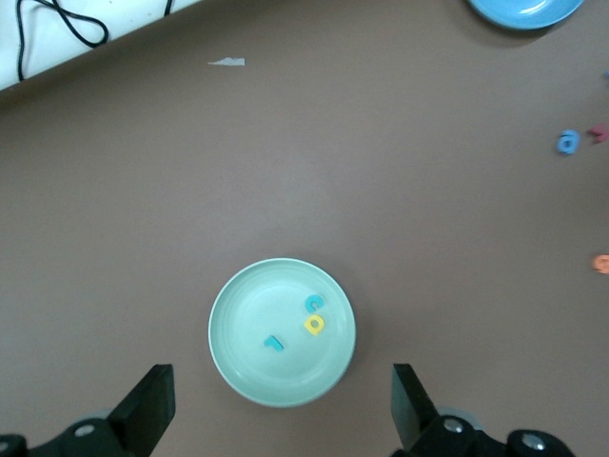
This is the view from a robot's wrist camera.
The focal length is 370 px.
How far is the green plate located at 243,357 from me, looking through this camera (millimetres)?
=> 510mm.
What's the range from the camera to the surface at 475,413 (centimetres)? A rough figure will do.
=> 52cm.
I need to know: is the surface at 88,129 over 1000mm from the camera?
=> No.
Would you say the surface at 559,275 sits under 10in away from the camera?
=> No.
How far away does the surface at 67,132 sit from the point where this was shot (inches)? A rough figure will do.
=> 21in.
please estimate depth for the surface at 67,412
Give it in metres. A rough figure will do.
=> 0.51m.
